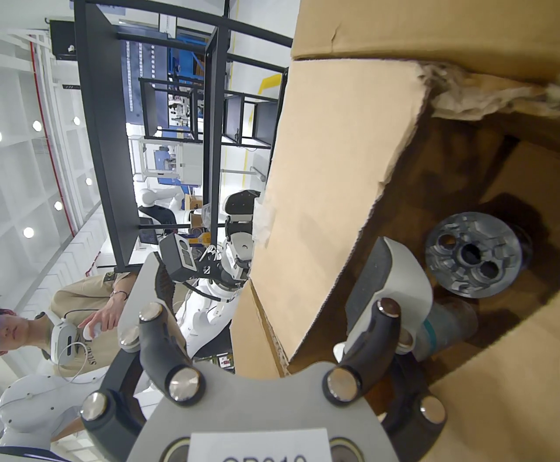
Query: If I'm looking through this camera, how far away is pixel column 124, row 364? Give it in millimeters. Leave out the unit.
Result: 73
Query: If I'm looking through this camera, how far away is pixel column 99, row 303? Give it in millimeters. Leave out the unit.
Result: 848
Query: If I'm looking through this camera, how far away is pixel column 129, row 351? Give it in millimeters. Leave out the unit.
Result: 76
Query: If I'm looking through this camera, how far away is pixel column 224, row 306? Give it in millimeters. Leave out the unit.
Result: 402
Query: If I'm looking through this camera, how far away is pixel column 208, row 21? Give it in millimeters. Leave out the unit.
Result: 515
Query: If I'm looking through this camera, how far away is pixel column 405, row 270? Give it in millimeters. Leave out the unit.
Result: 79
